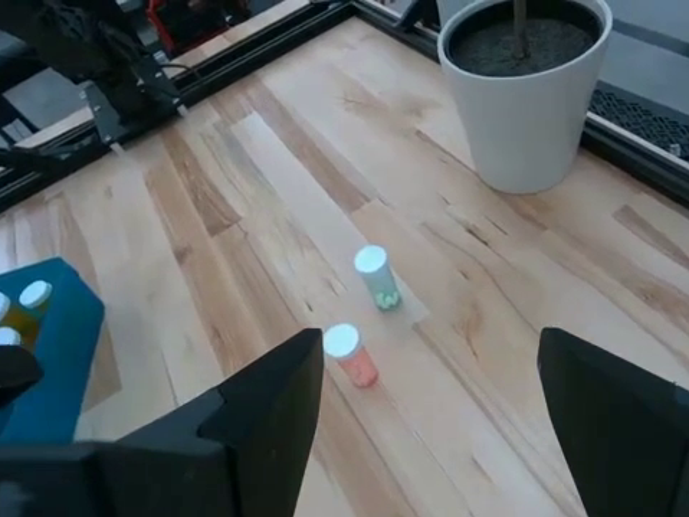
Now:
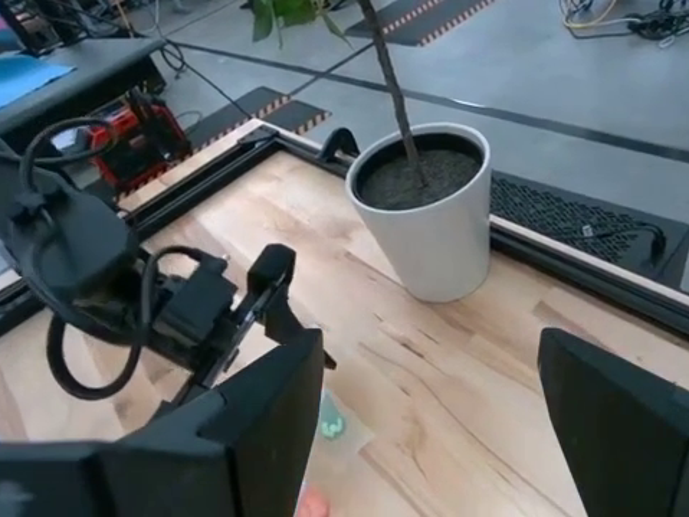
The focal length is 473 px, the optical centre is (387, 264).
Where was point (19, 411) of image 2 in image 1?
[87, 245]
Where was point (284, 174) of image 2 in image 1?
[356, 42]
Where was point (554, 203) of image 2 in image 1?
[641, 116]
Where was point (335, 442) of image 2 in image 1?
[390, 314]
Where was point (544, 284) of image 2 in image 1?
[632, 188]
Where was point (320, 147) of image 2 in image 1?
[399, 15]
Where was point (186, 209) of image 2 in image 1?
[251, 69]
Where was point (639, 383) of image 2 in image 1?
on the gripper
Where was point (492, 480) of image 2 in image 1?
hidden
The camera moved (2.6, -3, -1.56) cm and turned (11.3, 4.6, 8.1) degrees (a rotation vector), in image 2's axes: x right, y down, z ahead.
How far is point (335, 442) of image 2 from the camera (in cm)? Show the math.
Same point in image 1: (390, 314)
Lens distortion: small
Without the rotation = (390, 314) rotated by (-11.3, -4.6, -8.1) degrees = (365, 413)
Parallax in x = 365 - 335 = 30 px
Pixels from centre = 365 - 387 = -22 px
Depth = (focal length × move right - pixels from centre × move ahead) / parallax = (473 × 2.6 - (-22) × (-1.56)) / 30 = (1229.8 - 34.32) / 30 = 1195.48 / 30 = 39.8 cm
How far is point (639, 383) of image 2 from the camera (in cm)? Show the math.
Same point in image 1: it moves with the camera, so can't triangulate
Estimated depth ≈ 7.7 cm
